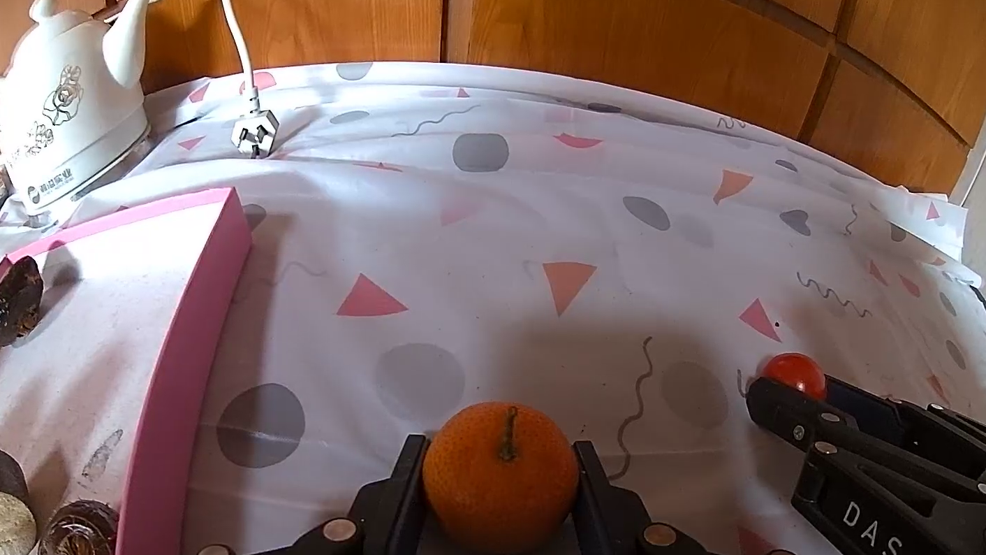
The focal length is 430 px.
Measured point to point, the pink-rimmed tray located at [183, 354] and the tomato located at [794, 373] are 22 cm apart.
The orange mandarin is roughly 4 cm across.
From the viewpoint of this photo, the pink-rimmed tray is 10 cm away.
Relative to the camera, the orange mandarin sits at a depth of 9 cm.
